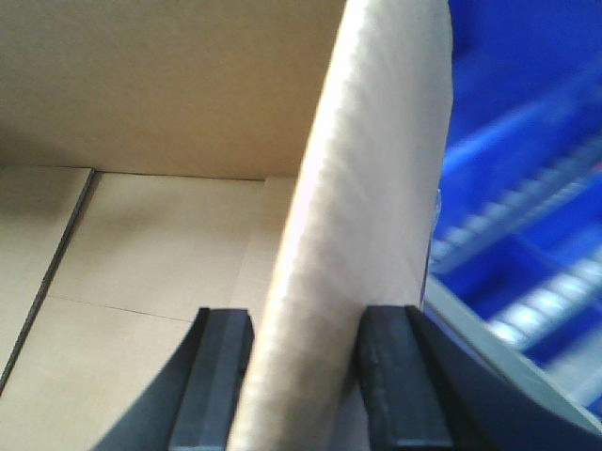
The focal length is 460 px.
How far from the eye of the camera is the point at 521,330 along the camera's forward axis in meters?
0.509

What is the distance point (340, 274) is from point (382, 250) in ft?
0.108

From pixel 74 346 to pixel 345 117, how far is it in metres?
0.342

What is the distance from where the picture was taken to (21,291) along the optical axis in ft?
1.279

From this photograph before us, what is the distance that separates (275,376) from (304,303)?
0.041ft

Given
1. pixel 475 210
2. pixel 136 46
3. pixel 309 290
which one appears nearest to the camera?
pixel 309 290

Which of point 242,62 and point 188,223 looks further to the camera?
point 188,223

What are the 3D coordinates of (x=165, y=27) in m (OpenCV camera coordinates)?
(-0.067, -0.091, 0.233)

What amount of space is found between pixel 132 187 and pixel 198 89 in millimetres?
175

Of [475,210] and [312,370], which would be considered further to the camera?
[475,210]

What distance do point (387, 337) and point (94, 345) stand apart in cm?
31.9

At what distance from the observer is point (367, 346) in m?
0.094

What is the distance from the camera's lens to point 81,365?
347mm

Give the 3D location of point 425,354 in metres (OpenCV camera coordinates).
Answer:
(0.024, 0.028, 0.090)

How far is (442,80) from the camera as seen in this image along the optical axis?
0.196 m

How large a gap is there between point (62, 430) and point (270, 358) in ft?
1.080

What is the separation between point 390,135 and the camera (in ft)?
0.392

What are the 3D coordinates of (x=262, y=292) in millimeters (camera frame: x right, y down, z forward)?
(-27, 60, 339)

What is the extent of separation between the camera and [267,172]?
0.363 metres

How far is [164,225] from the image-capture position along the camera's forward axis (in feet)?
1.275

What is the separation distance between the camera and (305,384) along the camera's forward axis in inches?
3.15

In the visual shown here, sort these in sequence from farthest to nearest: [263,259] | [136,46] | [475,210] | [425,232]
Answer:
[475,210]
[263,259]
[136,46]
[425,232]

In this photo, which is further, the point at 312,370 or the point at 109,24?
the point at 109,24
